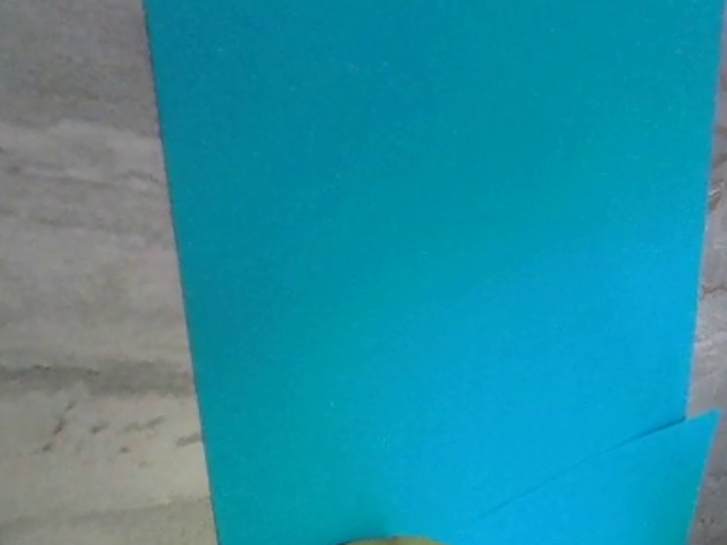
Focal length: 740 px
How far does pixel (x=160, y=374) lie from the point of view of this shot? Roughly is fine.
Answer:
3 in.
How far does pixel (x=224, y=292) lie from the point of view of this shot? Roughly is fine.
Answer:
3 in.
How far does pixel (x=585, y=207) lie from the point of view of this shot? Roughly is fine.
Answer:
4 in.
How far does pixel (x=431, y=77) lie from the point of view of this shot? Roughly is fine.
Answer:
3 in.
